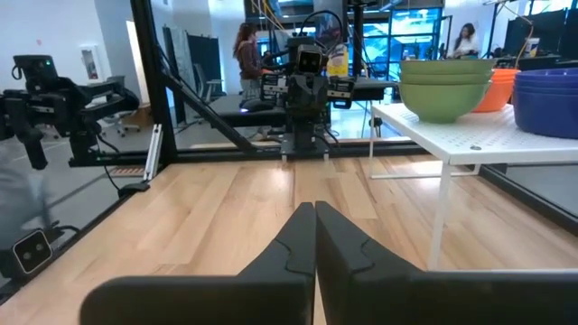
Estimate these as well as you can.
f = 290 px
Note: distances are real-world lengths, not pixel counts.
distance the spot at [480, 176] to the spot at [212, 83]: 459.3cm.
farther from viewpoint the spot at [480, 176] vs the spot at [419, 108]: The spot at [480, 176].
the spot at [277, 254] camera distance: 6.7cm.
the spot at [423, 155] distance from viewpoint: 73.9cm.
distance from camera to the spot at [212, 83]: 469.7cm.
the spot at [357, 52] depth from viewpoint: 143.0cm.
